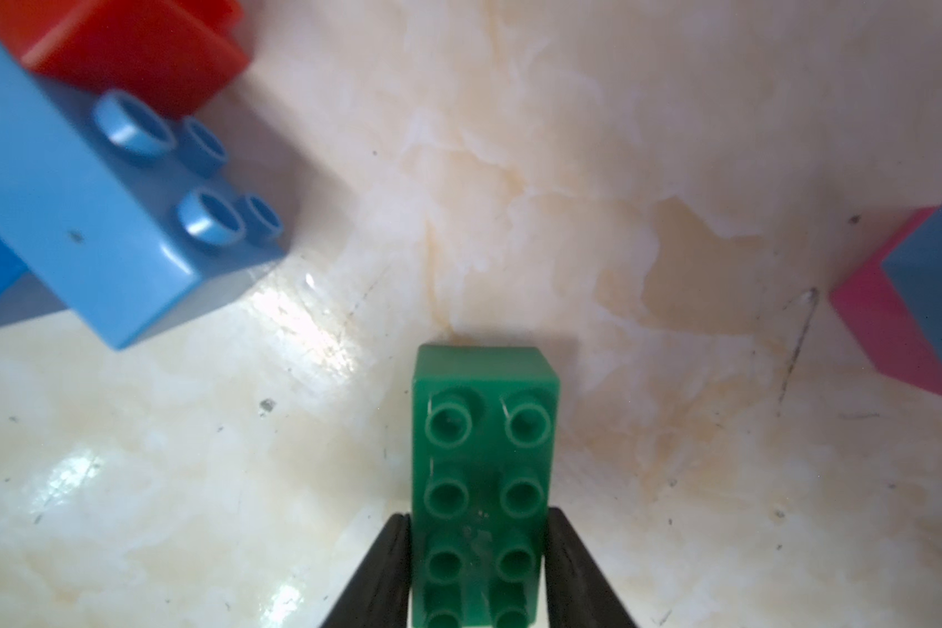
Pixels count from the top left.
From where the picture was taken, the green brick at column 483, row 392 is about 3.2 inches away.
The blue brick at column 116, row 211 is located 3.7 inches from the end effector's fingertips.
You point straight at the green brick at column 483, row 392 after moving 0.0 inches right and 1.6 inches up.
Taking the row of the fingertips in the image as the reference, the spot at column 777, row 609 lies below it.
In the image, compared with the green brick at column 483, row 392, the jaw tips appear lower.
